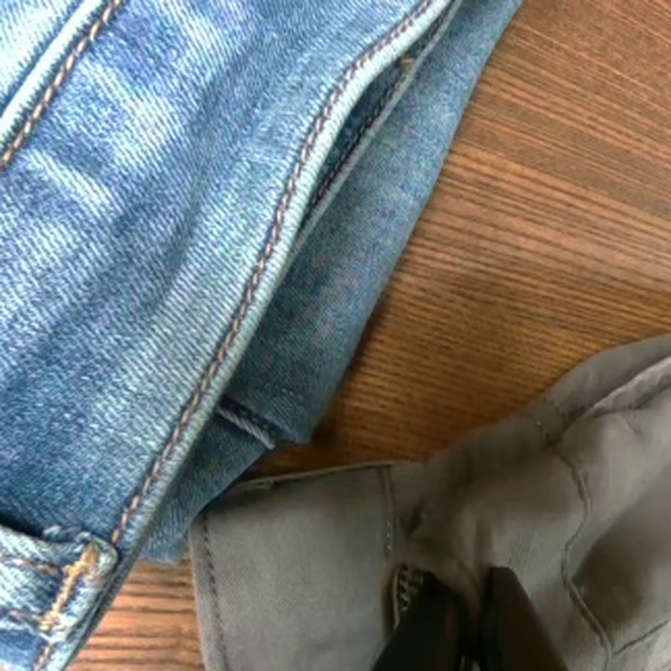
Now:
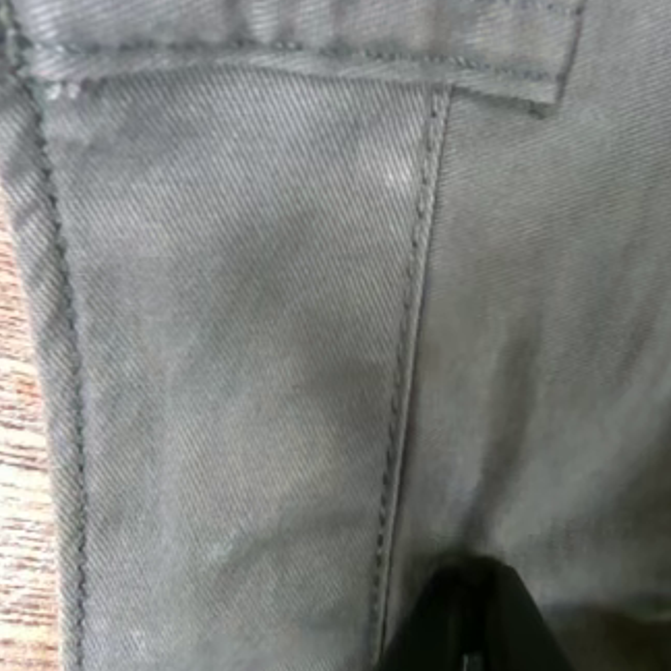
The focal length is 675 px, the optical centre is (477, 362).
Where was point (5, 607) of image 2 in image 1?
out of view
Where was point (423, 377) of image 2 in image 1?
out of view
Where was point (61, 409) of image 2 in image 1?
out of view
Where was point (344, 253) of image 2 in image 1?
out of view
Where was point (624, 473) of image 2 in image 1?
out of view
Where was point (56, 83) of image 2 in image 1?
out of view
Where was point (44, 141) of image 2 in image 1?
out of view
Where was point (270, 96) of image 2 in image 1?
out of view
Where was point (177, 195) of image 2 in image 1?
out of view
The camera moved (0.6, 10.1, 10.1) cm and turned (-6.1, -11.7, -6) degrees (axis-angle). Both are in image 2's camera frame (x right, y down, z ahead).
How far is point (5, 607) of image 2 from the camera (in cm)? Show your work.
Match in image 1: out of view, so can't triangulate
Depth ≈ 8.6 cm
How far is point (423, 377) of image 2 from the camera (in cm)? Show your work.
Match in image 1: out of view, so can't triangulate
Depth ≈ 9.1 cm
